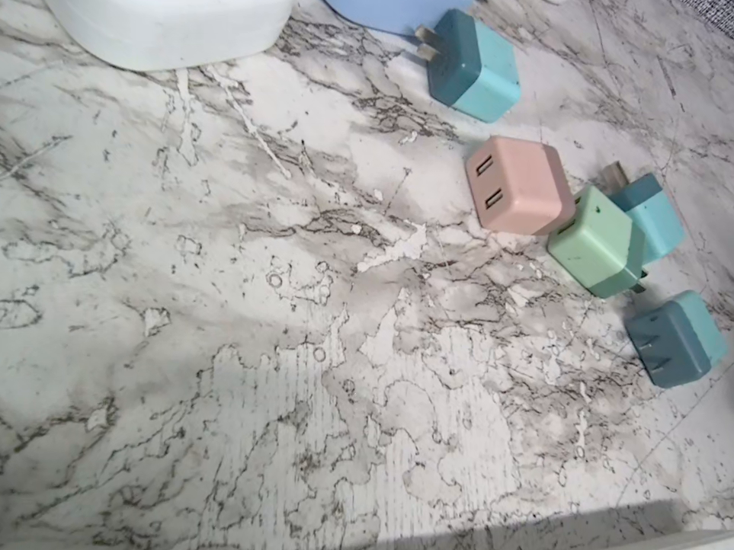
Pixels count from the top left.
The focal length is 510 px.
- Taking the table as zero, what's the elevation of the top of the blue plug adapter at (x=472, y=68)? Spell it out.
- three centimetres
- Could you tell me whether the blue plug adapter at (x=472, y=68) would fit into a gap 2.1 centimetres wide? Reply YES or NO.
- NO
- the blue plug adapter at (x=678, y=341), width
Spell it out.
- five centimetres
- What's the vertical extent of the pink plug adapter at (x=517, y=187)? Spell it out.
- three centimetres
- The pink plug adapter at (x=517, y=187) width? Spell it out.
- five centimetres
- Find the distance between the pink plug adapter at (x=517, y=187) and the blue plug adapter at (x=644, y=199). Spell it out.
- eleven centimetres
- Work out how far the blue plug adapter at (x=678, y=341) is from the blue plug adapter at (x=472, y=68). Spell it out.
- eighteen centimetres
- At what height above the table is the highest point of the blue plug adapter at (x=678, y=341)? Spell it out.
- three centimetres
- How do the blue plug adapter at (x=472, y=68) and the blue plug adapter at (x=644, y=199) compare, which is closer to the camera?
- the blue plug adapter at (x=472, y=68)
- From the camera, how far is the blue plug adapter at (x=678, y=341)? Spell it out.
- twenty-eight centimetres
